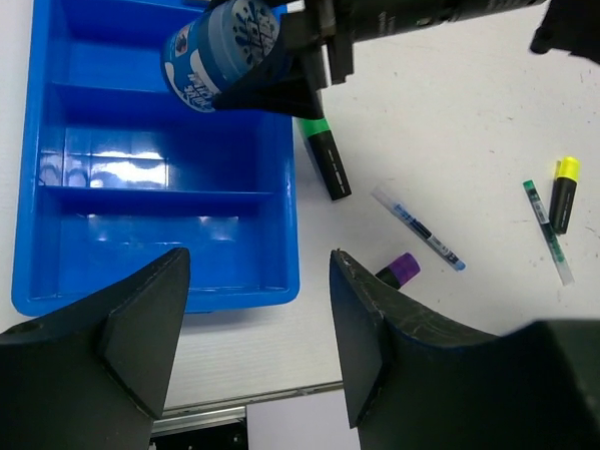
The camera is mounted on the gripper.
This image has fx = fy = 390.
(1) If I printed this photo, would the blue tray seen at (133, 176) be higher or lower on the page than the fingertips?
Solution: Higher
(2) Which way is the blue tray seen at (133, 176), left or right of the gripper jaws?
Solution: Left
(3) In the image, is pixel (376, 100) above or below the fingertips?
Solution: Above
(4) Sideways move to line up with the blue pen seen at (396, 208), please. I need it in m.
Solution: 0.143 m right
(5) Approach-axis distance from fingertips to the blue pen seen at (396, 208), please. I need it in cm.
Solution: 20.2 cm
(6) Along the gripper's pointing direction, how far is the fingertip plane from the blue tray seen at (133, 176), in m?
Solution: 0.173 m
